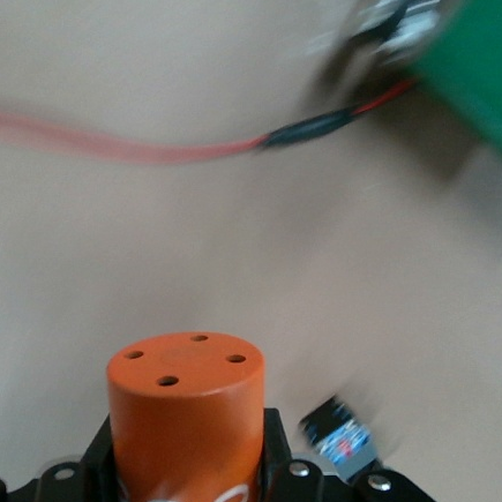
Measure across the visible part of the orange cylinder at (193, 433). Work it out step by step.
Physical span: about 4.0 cm
Edge pixels: (112, 433), (262, 433)
Span in pixels = 262 - 112 = 150 px
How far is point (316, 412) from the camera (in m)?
0.310
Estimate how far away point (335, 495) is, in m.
0.111
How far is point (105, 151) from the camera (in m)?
0.244
